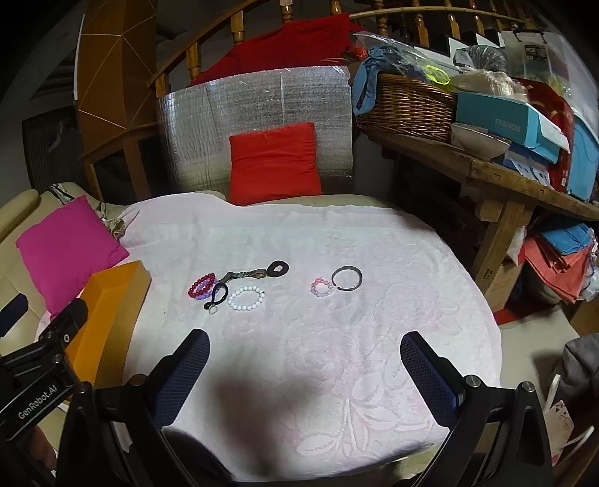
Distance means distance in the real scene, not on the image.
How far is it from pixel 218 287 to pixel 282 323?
0.539 feet

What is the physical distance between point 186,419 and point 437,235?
73.8 cm

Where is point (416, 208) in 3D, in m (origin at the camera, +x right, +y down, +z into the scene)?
(0.554, -0.273, 1.003)

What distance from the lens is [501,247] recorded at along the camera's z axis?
1.588ft

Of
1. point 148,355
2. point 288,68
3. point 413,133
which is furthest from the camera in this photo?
point 288,68

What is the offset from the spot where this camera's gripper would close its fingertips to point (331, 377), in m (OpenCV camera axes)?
(0.039, 0.124, 0.169)

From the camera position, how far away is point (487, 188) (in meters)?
0.372

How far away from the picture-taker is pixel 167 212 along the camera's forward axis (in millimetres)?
747

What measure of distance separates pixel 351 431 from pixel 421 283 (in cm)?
31.8

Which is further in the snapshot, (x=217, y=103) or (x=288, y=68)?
(x=217, y=103)

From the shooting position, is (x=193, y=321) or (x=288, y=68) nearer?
(x=193, y=321)

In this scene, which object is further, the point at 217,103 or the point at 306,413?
the point at 217,103

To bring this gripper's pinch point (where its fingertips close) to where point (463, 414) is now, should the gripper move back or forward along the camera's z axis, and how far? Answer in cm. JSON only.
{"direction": "back", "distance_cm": 8.2}

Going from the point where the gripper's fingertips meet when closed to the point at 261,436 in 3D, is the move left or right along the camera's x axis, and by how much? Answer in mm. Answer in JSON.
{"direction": "left", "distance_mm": 55}

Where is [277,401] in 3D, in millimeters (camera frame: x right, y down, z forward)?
(-34, 188, 275)

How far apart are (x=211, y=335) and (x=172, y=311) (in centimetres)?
12.4

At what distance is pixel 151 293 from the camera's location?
0.462m

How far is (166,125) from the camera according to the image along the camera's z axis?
35.53 inches

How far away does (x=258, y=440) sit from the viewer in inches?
9.11

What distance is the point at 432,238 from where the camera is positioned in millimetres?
569

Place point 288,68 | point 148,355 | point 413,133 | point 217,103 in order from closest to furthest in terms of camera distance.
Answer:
point 148,355, point 413,133, point 288,68, point 217,103

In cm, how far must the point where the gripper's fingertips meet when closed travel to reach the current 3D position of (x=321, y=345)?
23.0

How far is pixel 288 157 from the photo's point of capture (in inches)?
37.12

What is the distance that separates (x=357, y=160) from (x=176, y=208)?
2.900 ft

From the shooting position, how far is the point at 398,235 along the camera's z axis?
0.580 meters

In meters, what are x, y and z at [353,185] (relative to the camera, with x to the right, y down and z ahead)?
(0.274, -0.422, 1.170)

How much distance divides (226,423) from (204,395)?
0.057 meters
